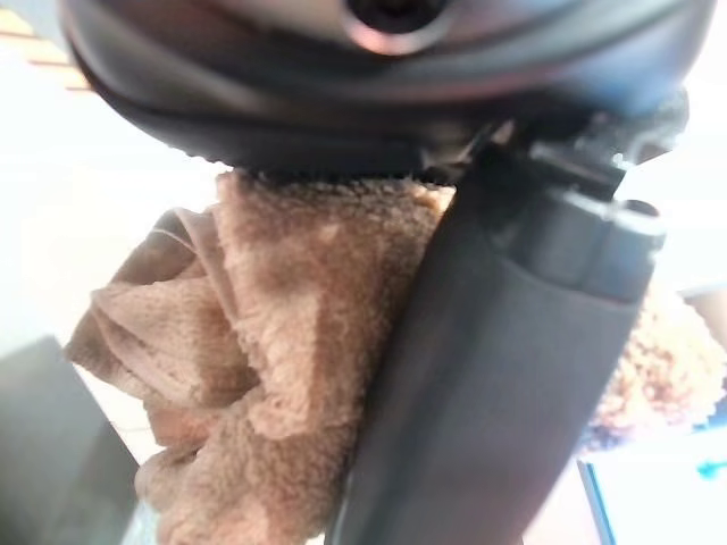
The spot at pixel (424, 505) is at a depth of 0.078 m.
The spot at pixel (531, 370) sits 0.068 m from the camera.
The straight-line distance between the spot at pixel (527, 236) and the spot at pixel (364, 528) is 0.078 m.
